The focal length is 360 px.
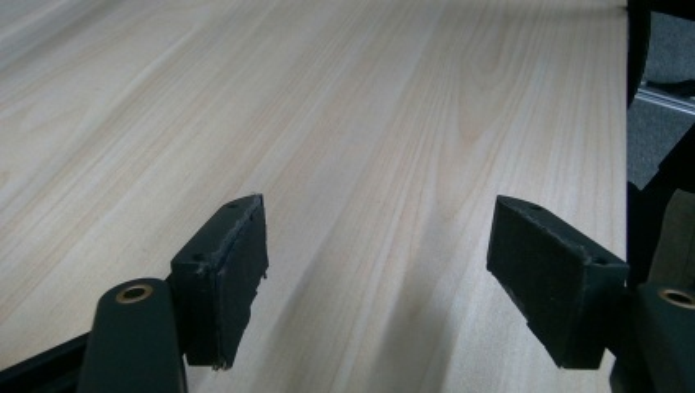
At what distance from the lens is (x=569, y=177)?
0.497 feet

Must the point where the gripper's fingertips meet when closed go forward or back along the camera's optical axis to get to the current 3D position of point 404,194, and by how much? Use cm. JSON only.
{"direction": "forward", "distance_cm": 3.1}

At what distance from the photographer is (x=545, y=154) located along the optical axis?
6.21 inches

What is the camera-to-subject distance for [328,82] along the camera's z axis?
0.177 metres

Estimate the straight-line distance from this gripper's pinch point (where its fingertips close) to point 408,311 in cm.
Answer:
3.5

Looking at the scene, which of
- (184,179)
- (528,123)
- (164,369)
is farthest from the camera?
(528,123)

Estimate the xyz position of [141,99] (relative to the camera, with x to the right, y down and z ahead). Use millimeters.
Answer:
(-96, -46, 166)

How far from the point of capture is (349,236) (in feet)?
0.437

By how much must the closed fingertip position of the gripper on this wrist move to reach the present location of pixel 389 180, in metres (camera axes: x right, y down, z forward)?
(0.007, -0.013, 0.034)

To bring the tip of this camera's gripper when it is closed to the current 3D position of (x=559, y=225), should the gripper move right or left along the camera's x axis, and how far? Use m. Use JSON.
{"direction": "right", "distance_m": 0.037}

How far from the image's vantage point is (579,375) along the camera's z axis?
0.096 metres

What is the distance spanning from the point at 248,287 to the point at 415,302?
0.061m

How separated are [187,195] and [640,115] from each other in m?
1.337

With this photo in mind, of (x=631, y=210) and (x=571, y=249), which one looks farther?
(x=631, y=210)

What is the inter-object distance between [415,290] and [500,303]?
30mm

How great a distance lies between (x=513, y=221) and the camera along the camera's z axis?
0.087 m

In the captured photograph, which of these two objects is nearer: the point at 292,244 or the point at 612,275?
the point at 612,275

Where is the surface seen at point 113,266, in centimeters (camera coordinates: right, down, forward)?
(-8.2, 2.5, 12.4)

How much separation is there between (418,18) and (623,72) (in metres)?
0.115

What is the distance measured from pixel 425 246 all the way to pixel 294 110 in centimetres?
8.7

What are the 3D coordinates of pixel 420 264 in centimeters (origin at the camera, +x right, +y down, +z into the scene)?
(2.7, 2.5, 12.8)

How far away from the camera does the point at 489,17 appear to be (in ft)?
0.697

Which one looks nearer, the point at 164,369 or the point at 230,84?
the point at 164,369

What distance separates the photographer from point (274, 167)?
5.85 inches

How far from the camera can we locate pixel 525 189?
0.484 feet

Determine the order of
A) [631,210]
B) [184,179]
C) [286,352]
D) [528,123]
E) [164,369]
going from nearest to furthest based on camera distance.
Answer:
[164,369], [286,352], [184,179], [528,123], [631,210]
